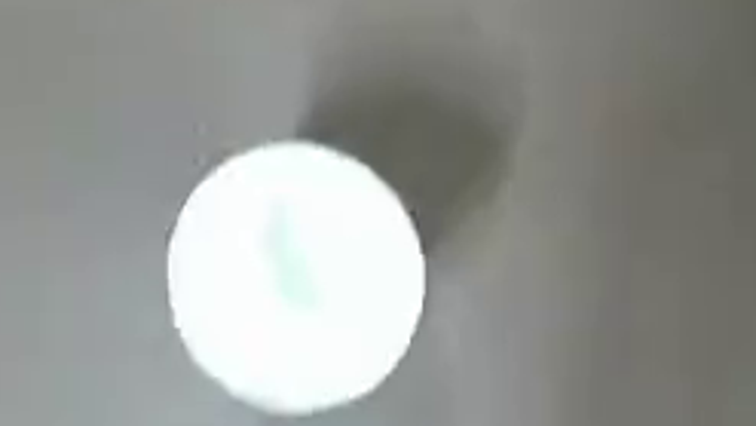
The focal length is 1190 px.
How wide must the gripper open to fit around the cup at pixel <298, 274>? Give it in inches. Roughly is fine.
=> About 3 inches, judging by the image.
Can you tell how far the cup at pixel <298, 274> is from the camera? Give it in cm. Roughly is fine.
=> It's about 34 centimetres away.
